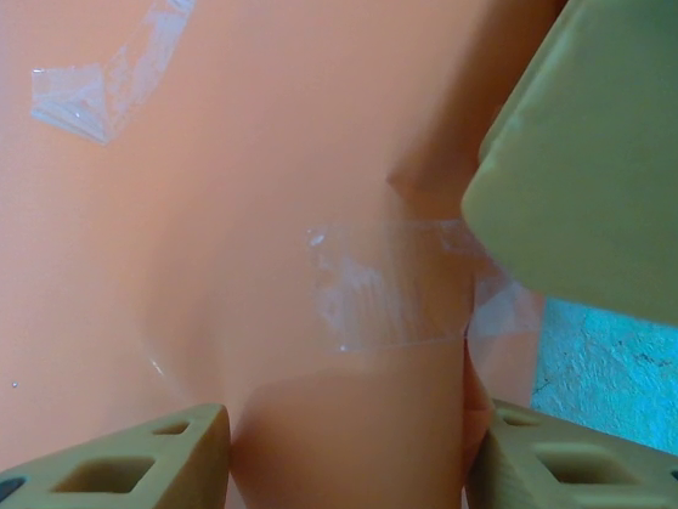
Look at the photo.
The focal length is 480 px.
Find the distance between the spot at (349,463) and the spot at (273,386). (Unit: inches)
0.7 inches.
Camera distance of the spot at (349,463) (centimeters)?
7.8 centimeters.
